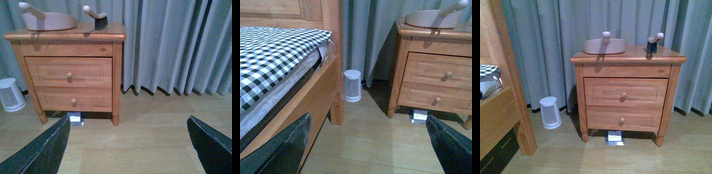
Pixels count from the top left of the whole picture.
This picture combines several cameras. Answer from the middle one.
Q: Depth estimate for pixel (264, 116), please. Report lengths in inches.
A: Somewhere near 9.7 inches.
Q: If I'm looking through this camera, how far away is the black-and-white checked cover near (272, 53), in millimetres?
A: 288 millimetres or so.
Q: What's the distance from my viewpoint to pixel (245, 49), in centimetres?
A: 30.3 centimetres, roughly.
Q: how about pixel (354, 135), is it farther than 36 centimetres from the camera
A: yes
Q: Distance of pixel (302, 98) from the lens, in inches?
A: 12.9 inches, roughly.
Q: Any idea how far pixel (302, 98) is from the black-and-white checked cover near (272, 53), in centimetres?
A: 11.0 centimetres or so.
